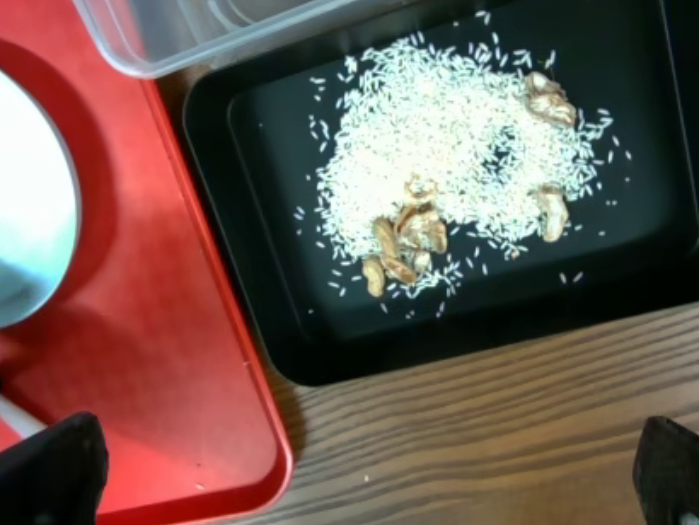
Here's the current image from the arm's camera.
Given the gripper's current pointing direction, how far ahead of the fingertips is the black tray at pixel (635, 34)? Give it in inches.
9.5 in
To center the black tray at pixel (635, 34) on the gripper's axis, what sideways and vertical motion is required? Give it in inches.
right 5.5 in, up 1.9 in
